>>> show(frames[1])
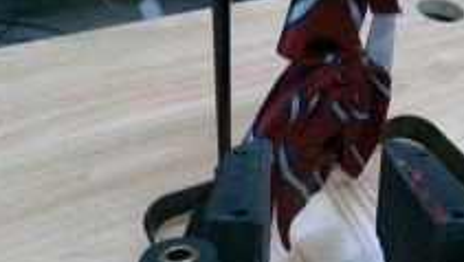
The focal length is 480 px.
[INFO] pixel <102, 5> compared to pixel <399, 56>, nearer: pixel <399, 56>
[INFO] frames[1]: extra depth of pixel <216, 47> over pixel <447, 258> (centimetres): 14.9
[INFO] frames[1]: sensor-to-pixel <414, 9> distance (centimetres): 48.0
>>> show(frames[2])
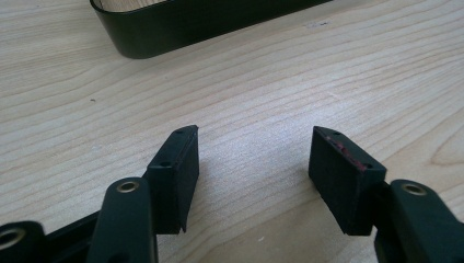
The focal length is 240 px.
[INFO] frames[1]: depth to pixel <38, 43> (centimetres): 44.2
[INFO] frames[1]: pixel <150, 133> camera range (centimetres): 35.5
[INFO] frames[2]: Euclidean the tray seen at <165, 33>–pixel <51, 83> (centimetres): 7.1
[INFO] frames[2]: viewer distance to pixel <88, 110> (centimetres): 12.6
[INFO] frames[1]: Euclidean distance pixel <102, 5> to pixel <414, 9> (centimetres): 146.1
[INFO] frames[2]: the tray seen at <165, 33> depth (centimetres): 13.6
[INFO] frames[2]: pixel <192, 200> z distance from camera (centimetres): 10.2
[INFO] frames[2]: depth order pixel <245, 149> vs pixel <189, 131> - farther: pixel <245, 149>
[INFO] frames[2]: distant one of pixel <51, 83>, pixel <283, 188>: pixel <51, 83>
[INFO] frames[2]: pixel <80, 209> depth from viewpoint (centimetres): 10.0
